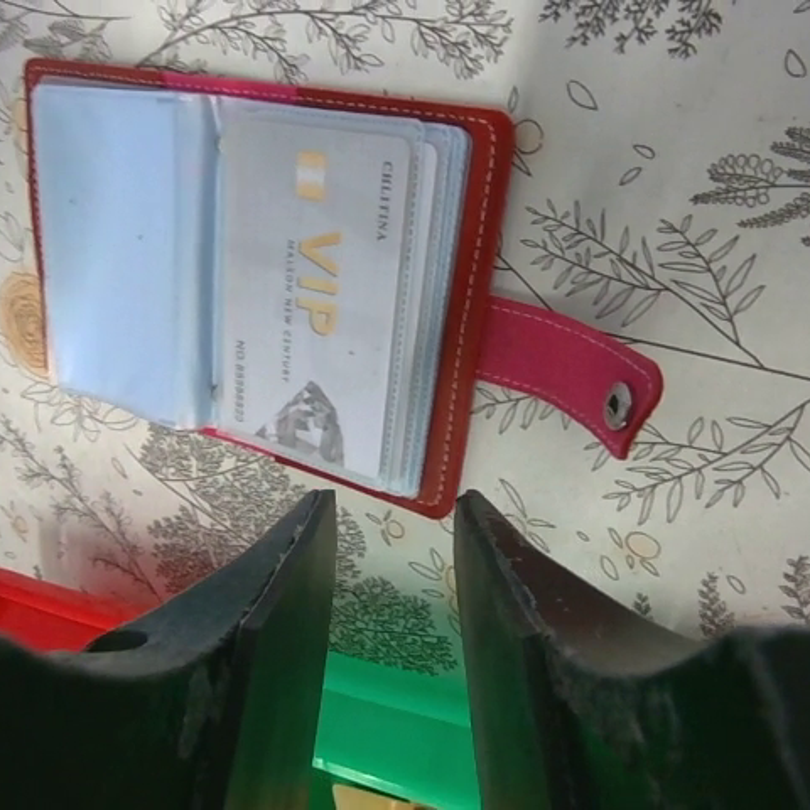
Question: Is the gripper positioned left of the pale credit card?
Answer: Nope.

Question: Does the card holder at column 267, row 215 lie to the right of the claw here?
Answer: Nope.

